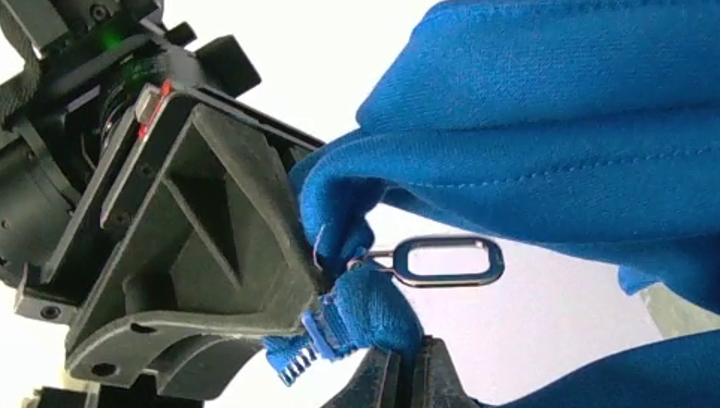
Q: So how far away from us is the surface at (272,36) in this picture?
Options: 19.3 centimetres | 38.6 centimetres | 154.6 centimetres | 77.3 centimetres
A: 77.3 centimetres
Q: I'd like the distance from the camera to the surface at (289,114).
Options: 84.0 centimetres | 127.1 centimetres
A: 84.0 centimetres
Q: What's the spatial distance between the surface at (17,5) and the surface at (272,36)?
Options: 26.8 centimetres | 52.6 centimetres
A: 52.6 centimetres
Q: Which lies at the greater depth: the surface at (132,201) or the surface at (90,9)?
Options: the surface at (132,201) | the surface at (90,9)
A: the surface at (90,9)
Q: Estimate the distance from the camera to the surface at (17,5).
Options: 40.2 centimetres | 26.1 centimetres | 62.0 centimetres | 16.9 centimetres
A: 26.1 centimetres
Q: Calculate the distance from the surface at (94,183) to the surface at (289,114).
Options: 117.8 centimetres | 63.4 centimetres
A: 63.4 centimetres
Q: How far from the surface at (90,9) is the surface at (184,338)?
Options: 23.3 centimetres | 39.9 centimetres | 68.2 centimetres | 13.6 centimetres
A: 13.6 centimetres
